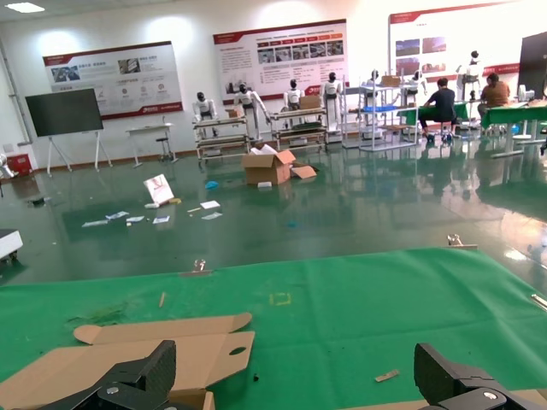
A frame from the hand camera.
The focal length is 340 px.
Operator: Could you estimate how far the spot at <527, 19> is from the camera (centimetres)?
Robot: 580.6
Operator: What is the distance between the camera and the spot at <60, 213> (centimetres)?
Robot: 451.5
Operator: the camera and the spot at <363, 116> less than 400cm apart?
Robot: no
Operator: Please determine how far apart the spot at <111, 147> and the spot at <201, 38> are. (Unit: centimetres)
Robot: 284.6
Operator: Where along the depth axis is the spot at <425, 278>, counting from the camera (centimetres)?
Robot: 63.9
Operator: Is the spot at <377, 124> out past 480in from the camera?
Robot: no
